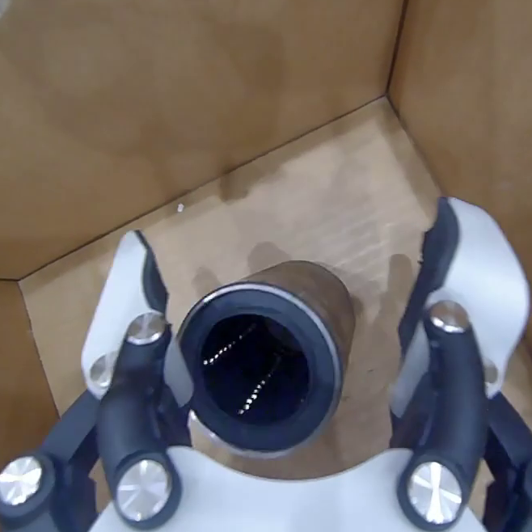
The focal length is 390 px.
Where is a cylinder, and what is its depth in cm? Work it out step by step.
Pixel: (293, 316)
Edges: (241, 281), (307, 440)
Span in pixels = sqrt((307 - 241)^2 + (440 - 281)^2) = 172 px
Physical span: about 4.5 cm
Distance from the camera = focal length * physical span / span in pixels = 390 * 4.5 / 172 = 10.2 cm
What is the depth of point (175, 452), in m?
0.062
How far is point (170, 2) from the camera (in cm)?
8.7
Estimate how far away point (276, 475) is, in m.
0.167
